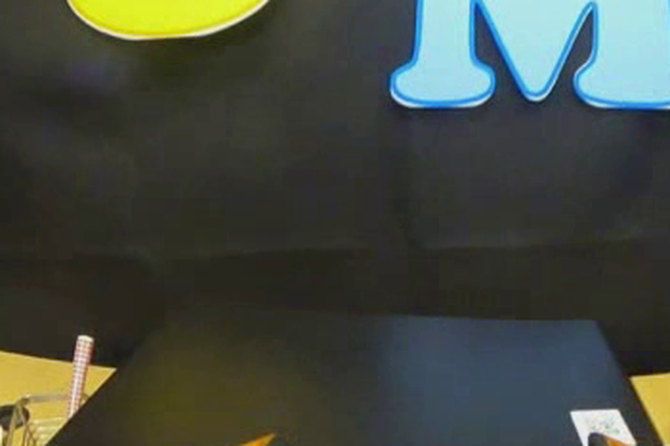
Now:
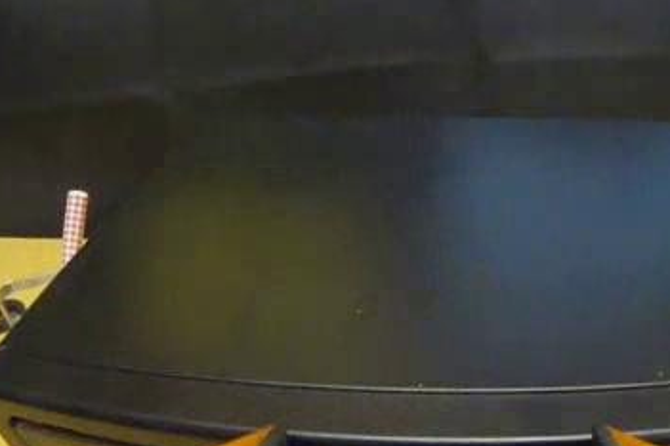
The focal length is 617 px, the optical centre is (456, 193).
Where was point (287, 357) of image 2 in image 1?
out of view
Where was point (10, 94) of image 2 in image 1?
[23, 234]
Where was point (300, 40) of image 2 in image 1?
[264, 221]
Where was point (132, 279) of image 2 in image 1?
[130, 418]
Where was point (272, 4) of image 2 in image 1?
[242, 190]
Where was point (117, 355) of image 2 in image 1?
out of view
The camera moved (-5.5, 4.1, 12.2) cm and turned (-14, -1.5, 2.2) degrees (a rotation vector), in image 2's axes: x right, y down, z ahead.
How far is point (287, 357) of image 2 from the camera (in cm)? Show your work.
Match in image 1: out of view, so can't triangulate
Depth by eye ≈ 16.2 cm
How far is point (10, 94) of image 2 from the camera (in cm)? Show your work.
Match in image 1: (23, 234)
Lens distortion: too large to triangulate
Depth by eye ≈ 49.5 cm
